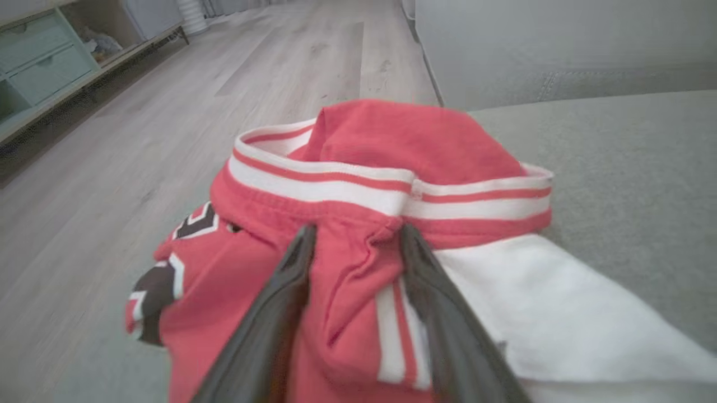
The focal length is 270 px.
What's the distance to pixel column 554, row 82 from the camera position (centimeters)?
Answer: 34.0 cm.
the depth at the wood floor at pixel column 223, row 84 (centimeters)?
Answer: 142.7 cm.
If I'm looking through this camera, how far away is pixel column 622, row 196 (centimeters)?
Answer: 13.3 cm.
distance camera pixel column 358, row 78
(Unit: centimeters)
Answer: 122.7 cm.
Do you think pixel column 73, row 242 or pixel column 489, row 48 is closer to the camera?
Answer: Pixel column 489, row 48.
